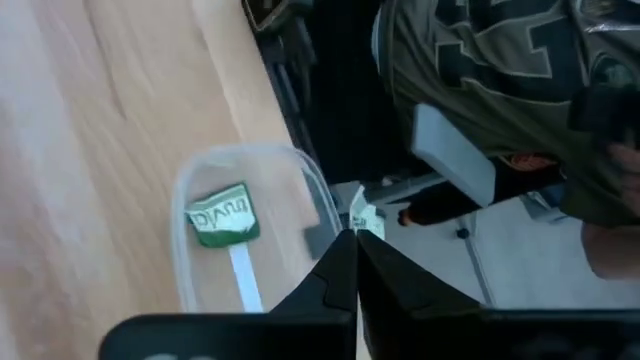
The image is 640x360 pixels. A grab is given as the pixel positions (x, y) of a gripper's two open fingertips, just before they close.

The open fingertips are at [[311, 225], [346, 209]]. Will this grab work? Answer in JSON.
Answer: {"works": true}

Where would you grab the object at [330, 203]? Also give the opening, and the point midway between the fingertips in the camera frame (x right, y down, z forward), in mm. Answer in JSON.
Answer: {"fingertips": [[312, 213], [341, 208]], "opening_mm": 33, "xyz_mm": [4, 23, 274]}

